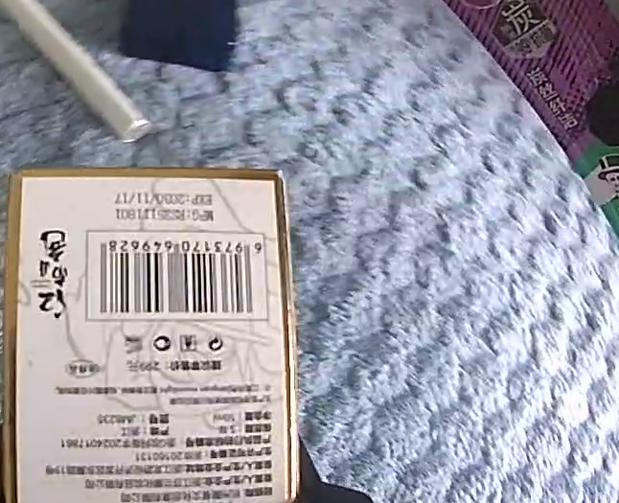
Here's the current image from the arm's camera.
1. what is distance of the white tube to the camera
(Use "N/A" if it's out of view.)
approx. 216 mm
